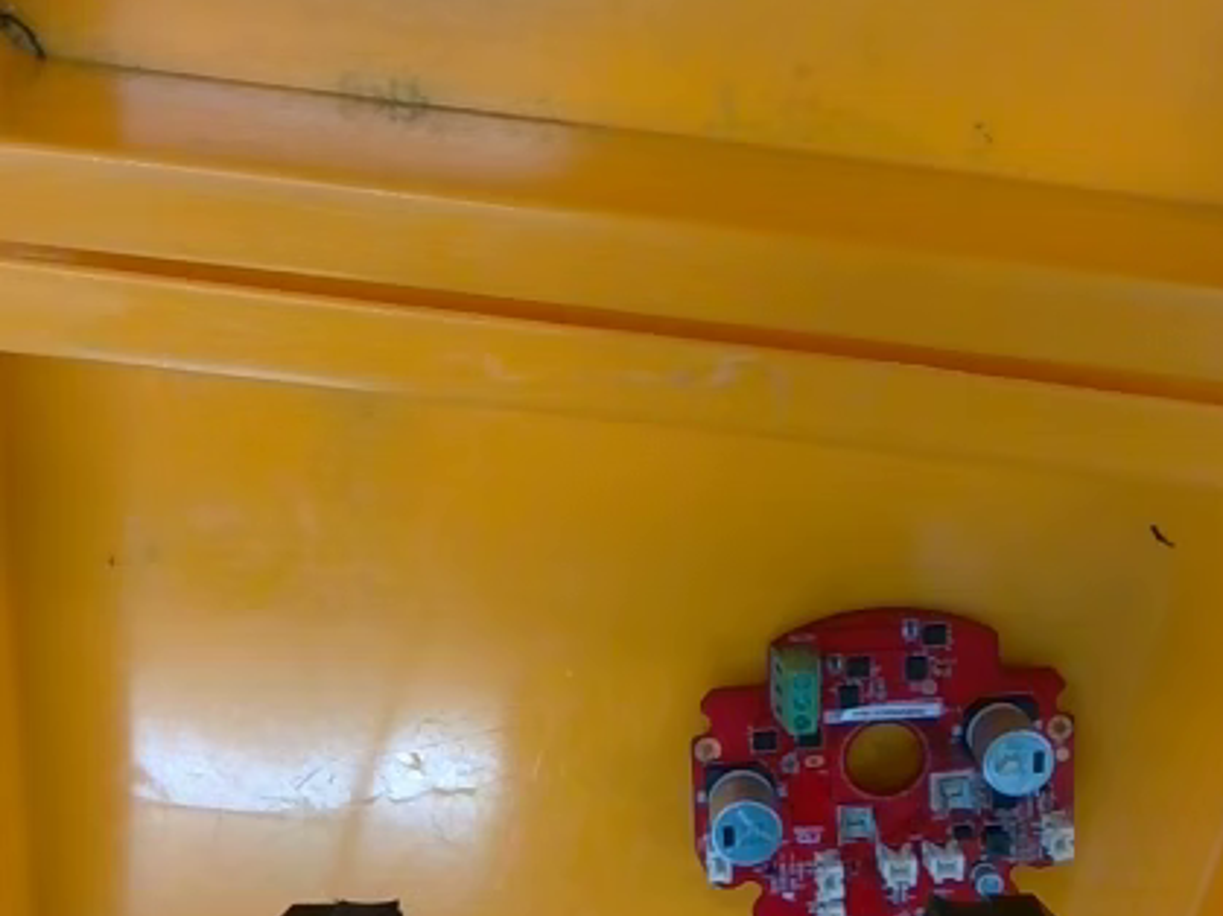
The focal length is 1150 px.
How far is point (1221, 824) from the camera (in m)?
0.29
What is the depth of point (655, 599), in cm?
26.5
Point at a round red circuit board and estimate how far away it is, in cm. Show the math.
Pixel: (859, 777)
Edges: (693, 783), (1072, 783)
Size in pixels = 1072 - 693 = 379 px
Physical size ~ 9.2 cm
Depth = focal length * physical size / size in pixels = 1150 * 9.2 / 379 = 27.9 cm
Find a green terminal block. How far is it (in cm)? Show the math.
Pixel: (795, 678)
Edges: (796, 646), (796, 736)
Size in pixels = 736 - 646 = 90 px
Physical size ~ 2.1 cm
Depth = focal length * physical size / size in pixels = 1150 * 2.1 / 90 = 26.8 cm
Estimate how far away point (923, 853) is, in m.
0.28
